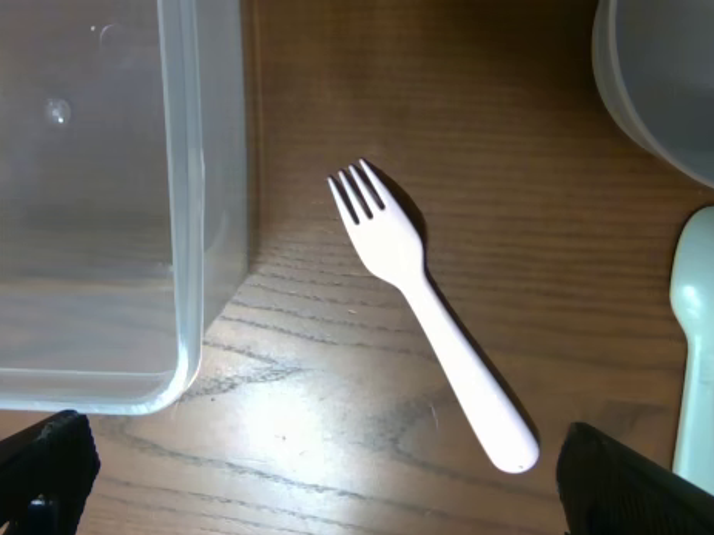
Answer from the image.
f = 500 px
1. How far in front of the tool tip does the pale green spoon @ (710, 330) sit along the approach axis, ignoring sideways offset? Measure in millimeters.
106 mm forward.
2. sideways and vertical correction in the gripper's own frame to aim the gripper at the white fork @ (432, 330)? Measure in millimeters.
In the gripper's frame, pointing the fingers straight at the white fork @ (432, 330) calls for a shift of 50 mm to the right and 44 mm down.
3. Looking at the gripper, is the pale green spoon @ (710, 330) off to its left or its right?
Going by the photo, right.
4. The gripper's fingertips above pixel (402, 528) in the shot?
Yes.
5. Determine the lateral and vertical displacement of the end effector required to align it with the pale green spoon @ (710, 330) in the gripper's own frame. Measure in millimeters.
Go 160 mm to the right and 34 mm down.
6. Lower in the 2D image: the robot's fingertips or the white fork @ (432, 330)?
The robot's fingertips are lower in the 2D image.
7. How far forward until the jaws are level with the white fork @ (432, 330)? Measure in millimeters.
I'd say 122 mm.
